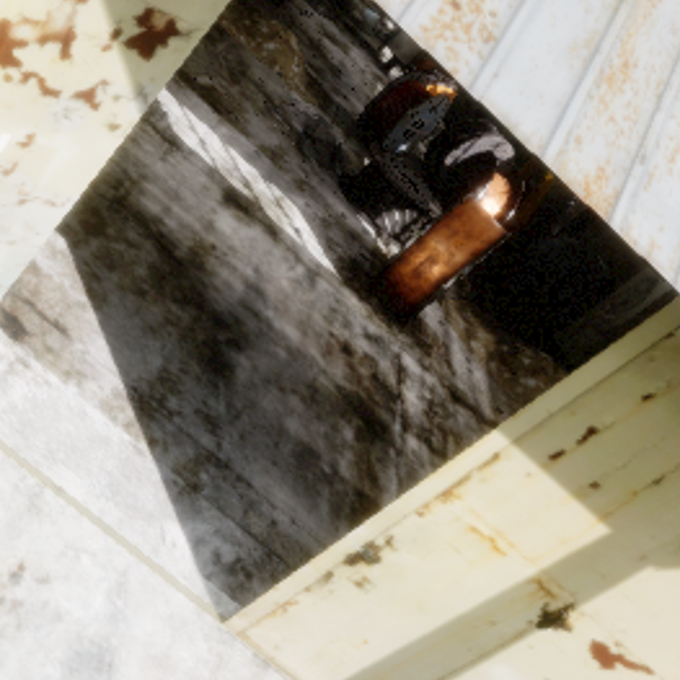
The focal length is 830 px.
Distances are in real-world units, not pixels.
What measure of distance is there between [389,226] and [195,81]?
4.68 metres

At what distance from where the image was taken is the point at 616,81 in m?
3.24

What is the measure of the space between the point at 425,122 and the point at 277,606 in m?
16.6

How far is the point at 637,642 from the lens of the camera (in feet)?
19.4

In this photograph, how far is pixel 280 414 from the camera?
899cm

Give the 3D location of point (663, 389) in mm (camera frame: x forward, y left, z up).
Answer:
(5064, -1722, -281)

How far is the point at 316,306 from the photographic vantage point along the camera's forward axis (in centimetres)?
1179

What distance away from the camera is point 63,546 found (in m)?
5.57

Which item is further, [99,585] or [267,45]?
[267,45]

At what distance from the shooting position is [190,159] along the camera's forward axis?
1203 cm

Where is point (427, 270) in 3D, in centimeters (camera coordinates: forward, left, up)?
(1298, -119, 103)

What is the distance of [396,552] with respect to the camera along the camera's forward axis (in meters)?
5.72

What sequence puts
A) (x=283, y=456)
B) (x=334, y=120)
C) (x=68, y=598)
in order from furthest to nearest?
(x=334, y=120), (x=283, y=456), (x=68, y=598)

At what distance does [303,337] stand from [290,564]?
3975 mm

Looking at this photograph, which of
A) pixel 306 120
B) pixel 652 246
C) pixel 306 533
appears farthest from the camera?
pixel 306 120

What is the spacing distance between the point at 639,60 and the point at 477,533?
10.5 ft

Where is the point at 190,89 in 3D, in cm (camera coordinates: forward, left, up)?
(1419, 268, 434)

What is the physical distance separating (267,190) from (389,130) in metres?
7.03

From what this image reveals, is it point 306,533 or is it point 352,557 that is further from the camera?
point 306,533

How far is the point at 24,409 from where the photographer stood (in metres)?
6.06

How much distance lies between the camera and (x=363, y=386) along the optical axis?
11.1 meters

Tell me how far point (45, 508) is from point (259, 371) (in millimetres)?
3952

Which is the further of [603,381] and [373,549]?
[373,549]
